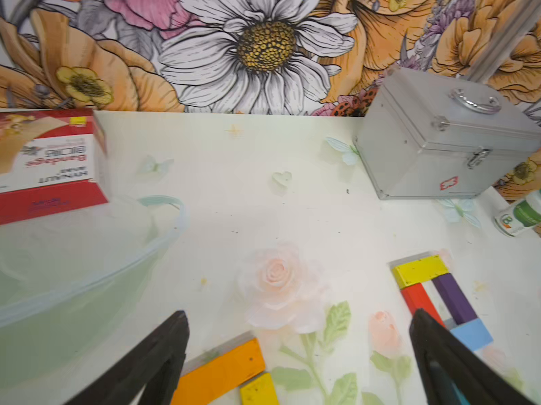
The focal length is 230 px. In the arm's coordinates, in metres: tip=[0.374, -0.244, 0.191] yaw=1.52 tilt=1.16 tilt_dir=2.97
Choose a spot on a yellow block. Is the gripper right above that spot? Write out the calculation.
Yellow block: pixel (412, 273)
Spot straight below the gripper: (258, 362)
Error right in the image ≈ 0.212 m
Error up in the image ≈ 0.105 m
Image right, in the arm's axes = (cos(yaw), sin(yaw)) = (cos(1.52), sin(1.52)) = (0.051, 0.999)
Image up, in the arm's axes = (-sin(yaw), cos(yaw)) = (-0.999, 0.051)
Move = error right × image right + error up × image up = 0.212 × (0.051, 0.999) + 0.105 × (-0.999, 0.051) = (-0.094, 0.217) m
New position = tip + move = (0.374, -0.244) + (-0.094, 0.217) = (0.280, -0.027) m
Length of the move = √((-0.094)² + 0.217²) = 0.236 m
Lined up (within 0.02 m)? 0.236 ≥ 0.02, so no
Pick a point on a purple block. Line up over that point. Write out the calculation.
Purple block: pixel (463, 314)
Spot straight below the gripper: (258, 362)
Error right in the image ≈ 0.276 m
Error up in the image ≈ 0.055 m
Image right, in the arm's axes = (cos(yaw), sin(yaw)) = (cos(1.52), sin(1.52)) = (0.051, 0.999)
Image up, in the arm's axes = (-sin(yaw), cos(yaw)) = (-0.999, 0.051)
Move = error right × image right + error up × image up = 0.276 × (0.051, 0.999) + 0.055 × (-0.999, 0.051) = (-0.041, 0.279) m
New position = tip + move = (0.374, -0.244) + (-0.041, 0.279) = (0.333, 0.035) m
Length of the move = √((-0.041)² + 0.279²) = 0.282 m
Lined up to begin with (within 0.02 m)? 0.282 ≥ 0.02, so no
